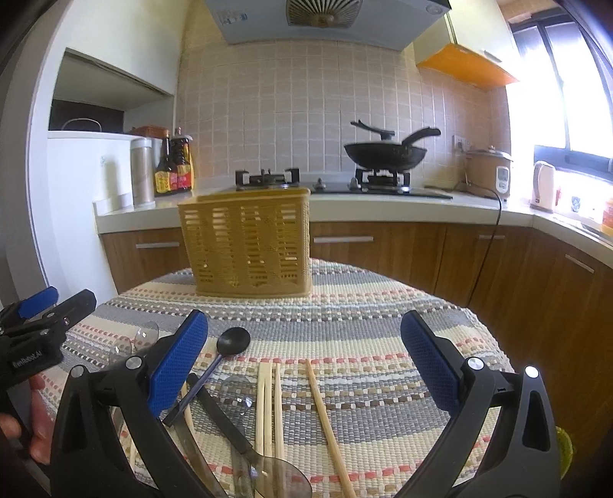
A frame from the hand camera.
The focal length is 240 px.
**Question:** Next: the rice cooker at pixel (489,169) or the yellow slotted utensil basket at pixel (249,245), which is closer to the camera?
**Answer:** the yellow slotted utensil basket

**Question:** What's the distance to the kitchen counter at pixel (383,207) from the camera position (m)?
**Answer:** approx. 0.510 m

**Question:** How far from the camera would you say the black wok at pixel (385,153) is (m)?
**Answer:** approx. 0.674 m

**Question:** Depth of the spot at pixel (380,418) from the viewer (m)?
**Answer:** approx. 0.150 m

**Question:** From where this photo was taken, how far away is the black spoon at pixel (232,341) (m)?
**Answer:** approx. 0.227 m

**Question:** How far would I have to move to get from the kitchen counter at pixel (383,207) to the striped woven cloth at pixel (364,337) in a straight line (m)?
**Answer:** approx. 0.345 m

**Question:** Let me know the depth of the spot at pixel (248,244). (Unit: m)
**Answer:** approx. 0.301 m

